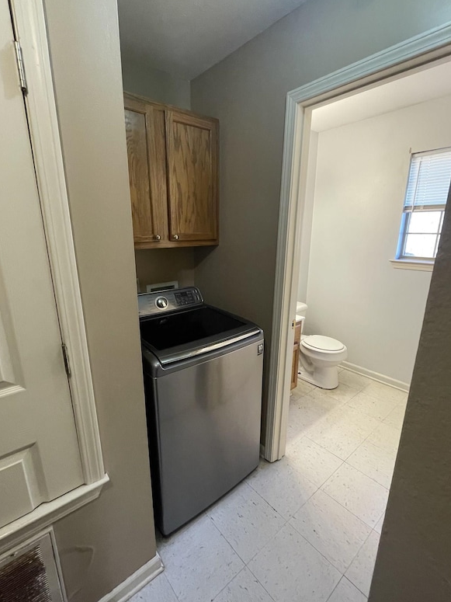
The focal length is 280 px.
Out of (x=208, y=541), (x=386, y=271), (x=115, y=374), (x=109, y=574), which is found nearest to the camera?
(x=115, y=374)

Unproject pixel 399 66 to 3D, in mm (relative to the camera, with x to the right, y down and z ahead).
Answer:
(651, -880, 1049)

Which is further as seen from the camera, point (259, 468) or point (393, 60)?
point (259, 468)

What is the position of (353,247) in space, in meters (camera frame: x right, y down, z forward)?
(1.25, -0.52, 2.74)

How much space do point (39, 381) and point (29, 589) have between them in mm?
699

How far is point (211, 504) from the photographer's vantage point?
5.09ft

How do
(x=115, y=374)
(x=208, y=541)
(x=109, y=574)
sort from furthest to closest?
1. (x=208, y=541)
2. (x=109, y=574)
3. (x=115, y=374)

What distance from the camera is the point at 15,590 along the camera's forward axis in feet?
2.75

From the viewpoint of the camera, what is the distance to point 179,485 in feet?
4.44

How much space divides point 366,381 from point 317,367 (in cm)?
57

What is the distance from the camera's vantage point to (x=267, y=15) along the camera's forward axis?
129 cm

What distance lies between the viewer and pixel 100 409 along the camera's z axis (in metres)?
0.91

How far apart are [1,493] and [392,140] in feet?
10.5

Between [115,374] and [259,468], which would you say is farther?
[259,468]

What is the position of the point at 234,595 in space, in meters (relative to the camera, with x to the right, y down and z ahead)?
(0.03, 1.25, 1.19)

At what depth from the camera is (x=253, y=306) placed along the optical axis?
1734 mm

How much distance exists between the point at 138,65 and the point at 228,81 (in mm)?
544

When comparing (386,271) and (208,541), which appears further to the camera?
(386,271)

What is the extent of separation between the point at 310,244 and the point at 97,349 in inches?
107

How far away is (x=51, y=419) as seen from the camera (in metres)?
0.80

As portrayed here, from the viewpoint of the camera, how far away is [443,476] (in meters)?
0.44

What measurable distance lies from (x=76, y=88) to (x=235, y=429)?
5.11ft

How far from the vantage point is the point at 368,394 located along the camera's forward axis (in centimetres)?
259
